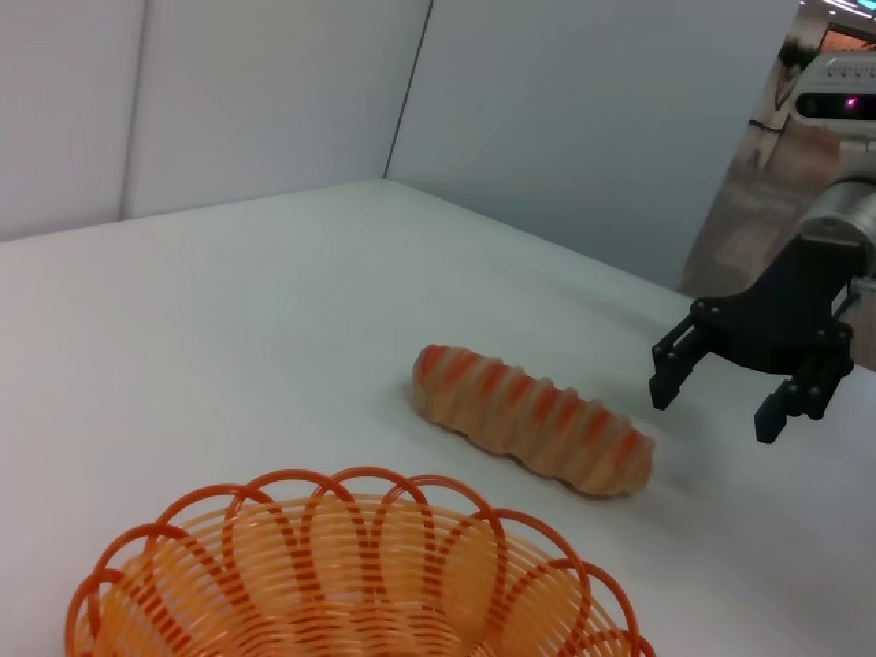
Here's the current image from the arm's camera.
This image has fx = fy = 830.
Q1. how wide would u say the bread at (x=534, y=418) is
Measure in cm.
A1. 5.1 cm

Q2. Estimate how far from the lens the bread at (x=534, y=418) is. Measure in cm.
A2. 44.4 cm

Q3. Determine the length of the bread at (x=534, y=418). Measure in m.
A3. 0.140 m

